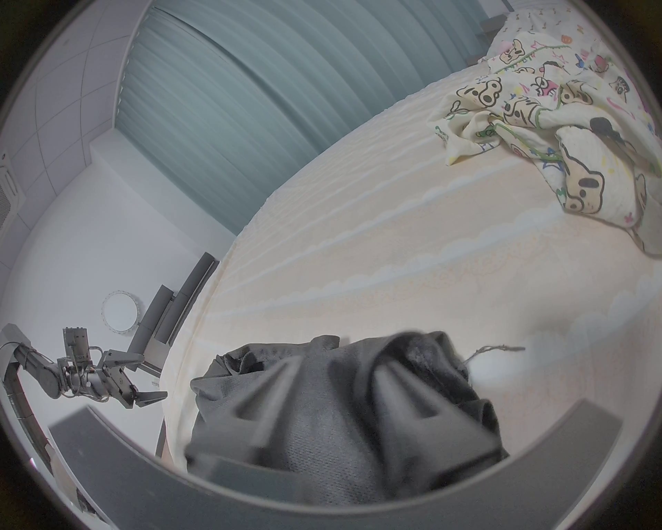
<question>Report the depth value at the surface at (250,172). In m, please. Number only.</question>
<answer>1.547</answer>
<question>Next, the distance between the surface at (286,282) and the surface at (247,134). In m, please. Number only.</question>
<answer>1.653</answer>
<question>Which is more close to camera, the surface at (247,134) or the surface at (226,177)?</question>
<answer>surface at (247,134)</answer>
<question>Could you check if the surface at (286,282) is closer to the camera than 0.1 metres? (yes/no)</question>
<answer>No.</answer>
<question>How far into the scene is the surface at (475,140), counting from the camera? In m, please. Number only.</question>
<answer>0.136</answer>
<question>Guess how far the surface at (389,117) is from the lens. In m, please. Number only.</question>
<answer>0.535</answer>
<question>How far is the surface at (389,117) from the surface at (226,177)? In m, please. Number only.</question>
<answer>1.760</answer>
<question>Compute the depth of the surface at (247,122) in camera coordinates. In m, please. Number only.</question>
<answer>1.154</answer>
